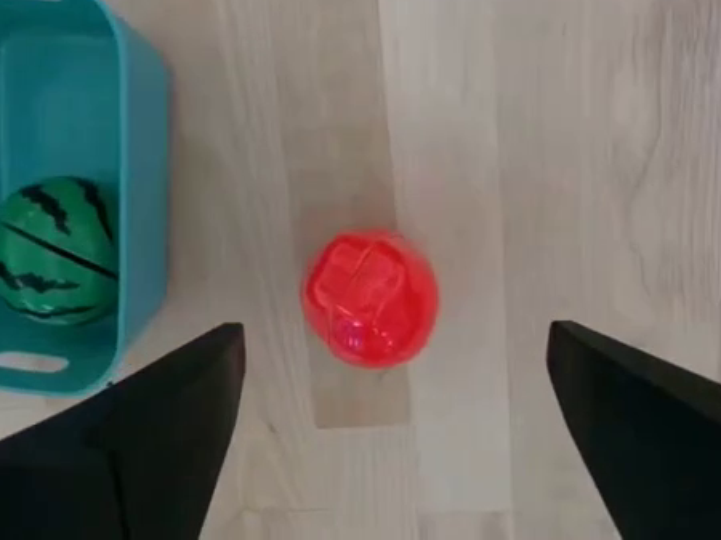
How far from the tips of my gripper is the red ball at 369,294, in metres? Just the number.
0.079

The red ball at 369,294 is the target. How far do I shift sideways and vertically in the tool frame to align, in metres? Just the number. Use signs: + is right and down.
(-0.002, 0.024)

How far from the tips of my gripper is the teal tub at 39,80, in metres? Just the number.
0.217

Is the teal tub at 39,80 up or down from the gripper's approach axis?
up

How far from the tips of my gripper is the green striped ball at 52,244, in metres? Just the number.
0.146

